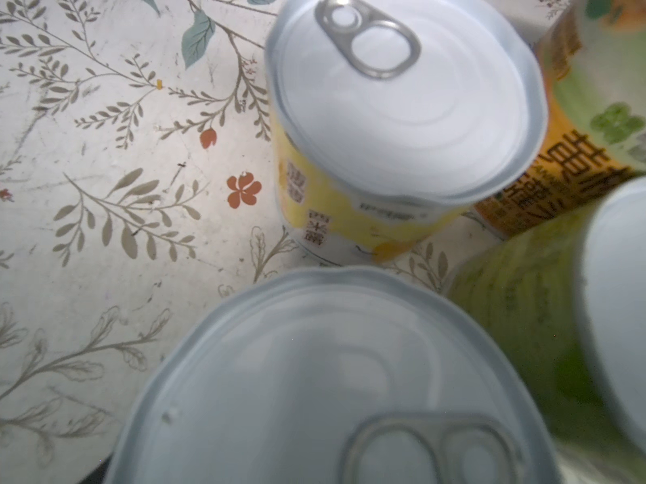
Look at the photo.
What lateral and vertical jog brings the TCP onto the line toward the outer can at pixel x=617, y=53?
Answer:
7.9cm to the right, 9.7cm up
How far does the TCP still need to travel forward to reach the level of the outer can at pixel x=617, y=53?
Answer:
~2.0cm
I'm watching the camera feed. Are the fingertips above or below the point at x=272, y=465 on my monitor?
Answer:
above
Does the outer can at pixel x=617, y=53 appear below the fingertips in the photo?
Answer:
no
